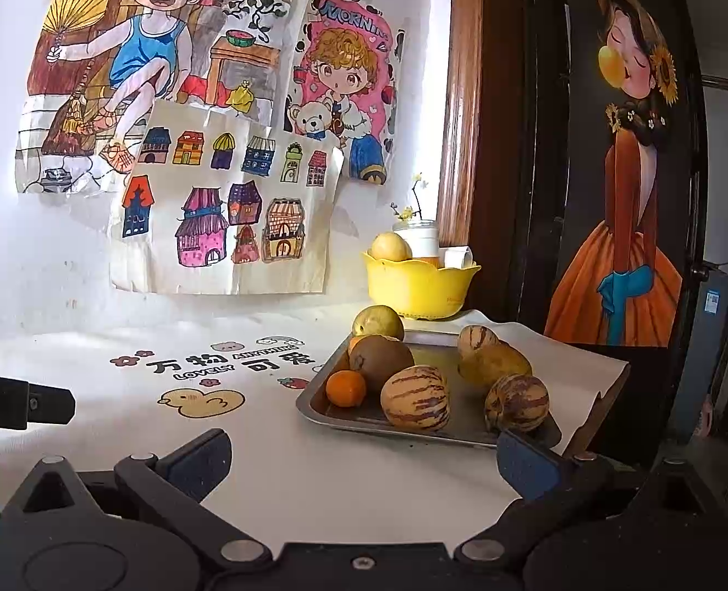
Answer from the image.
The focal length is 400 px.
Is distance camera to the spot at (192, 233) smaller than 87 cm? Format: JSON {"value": true}
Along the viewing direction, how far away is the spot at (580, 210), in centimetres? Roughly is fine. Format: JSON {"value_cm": 95}
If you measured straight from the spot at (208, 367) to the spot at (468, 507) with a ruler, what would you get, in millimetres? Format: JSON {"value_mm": 286}
